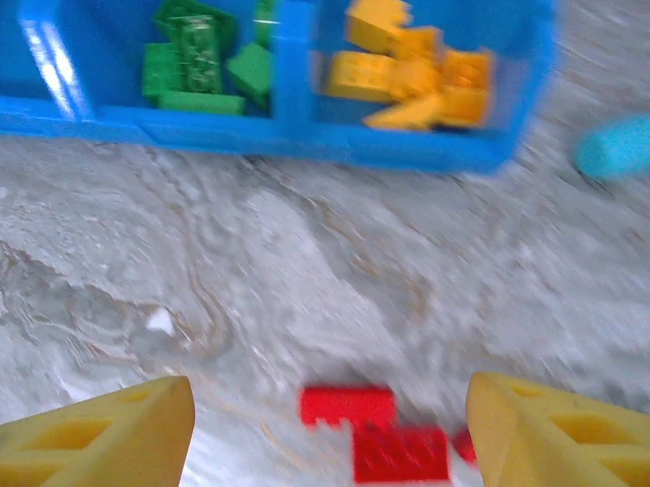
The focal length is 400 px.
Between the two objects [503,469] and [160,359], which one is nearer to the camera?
[503,469]

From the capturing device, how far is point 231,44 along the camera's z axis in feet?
1.10

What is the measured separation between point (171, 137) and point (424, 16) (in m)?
0.25

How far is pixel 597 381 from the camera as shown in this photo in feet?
0.95

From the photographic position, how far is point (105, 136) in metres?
0.30

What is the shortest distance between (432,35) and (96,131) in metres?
0.27

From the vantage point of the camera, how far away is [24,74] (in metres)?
0.35

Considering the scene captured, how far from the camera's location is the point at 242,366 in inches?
11.62

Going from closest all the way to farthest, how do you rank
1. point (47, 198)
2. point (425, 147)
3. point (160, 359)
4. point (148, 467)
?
point (148, 467), point (425, 147), point (160, 359), point (47, 198)

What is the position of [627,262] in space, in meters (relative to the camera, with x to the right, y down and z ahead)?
(0.236, 0.014, 0.308)

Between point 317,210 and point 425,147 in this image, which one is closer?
point 425,147

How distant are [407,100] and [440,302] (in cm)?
15.9

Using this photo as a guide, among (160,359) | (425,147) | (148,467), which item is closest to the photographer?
(148,467)

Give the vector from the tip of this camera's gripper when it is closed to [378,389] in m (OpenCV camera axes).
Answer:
(0.037, 0.071, 0.197)

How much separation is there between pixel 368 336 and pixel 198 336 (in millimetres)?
129

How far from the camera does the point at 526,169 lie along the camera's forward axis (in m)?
0.33

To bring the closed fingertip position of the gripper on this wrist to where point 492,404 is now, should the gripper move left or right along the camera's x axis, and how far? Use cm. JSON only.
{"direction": "right", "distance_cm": 3.3}

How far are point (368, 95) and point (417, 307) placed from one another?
175 millimetres

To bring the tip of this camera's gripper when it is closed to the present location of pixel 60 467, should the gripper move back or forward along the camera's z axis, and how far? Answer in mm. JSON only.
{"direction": "back", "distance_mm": 36}

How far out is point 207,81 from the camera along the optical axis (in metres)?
0.31

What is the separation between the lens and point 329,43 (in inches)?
13.34

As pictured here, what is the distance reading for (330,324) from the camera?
0.988 ft

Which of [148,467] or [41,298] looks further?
[41,298]

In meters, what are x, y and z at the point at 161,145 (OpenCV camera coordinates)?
(-0.127, -0.076, 0.305)

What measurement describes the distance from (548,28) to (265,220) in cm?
22.6

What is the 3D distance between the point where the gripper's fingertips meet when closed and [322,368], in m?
0.21

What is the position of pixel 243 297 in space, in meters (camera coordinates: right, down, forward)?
(-0.064, 0.042, 0.306)
